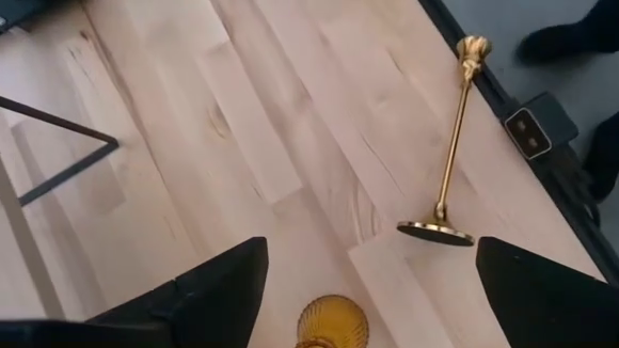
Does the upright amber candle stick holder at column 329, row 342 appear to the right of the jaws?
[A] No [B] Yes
[A] No

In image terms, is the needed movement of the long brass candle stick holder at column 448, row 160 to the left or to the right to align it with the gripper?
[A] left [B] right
[A] left

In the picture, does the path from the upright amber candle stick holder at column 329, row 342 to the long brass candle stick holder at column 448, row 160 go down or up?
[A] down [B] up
[B] up

